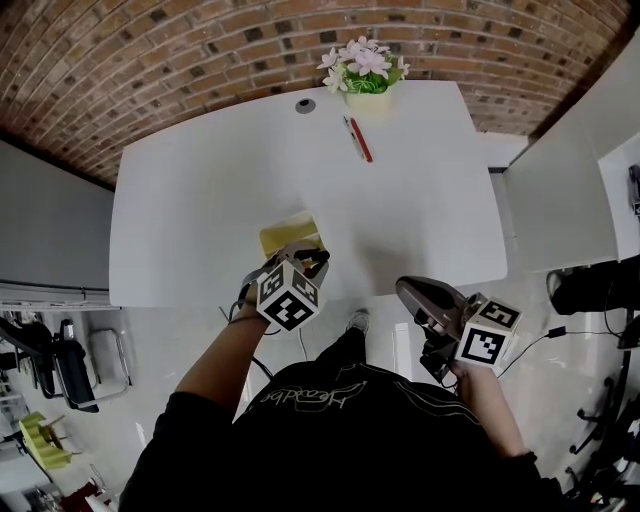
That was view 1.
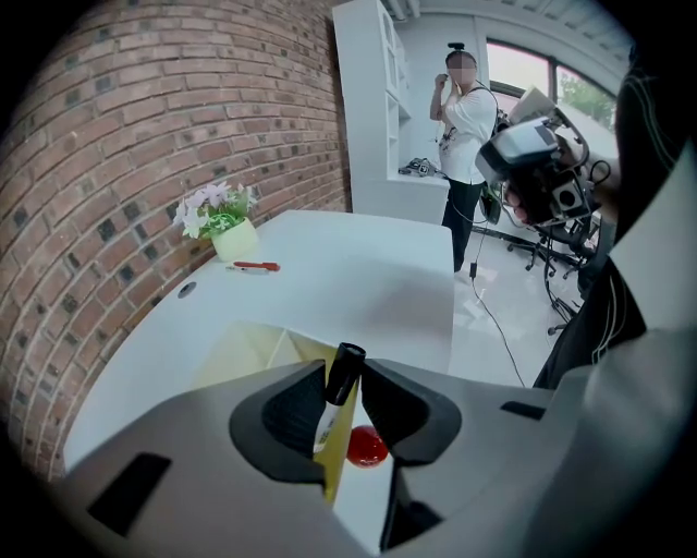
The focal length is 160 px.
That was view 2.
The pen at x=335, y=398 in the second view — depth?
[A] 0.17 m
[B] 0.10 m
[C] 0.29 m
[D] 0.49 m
[B] 0.10 m
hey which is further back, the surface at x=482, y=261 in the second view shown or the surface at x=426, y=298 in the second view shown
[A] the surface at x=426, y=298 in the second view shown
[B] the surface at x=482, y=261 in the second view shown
[B] the surface at x=482, y=261 in the second view shown
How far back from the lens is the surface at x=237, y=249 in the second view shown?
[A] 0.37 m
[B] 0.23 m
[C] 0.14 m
[A] 0.37 m
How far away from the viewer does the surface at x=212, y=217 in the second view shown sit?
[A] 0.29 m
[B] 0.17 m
[A] 0.29 m
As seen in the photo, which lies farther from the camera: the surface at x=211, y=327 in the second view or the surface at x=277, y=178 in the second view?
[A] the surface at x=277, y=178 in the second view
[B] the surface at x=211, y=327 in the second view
[A] the surface at x=277, y=178 in the second view
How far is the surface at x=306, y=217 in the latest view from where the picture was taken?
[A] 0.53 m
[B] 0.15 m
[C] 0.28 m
[A] 0.53 m
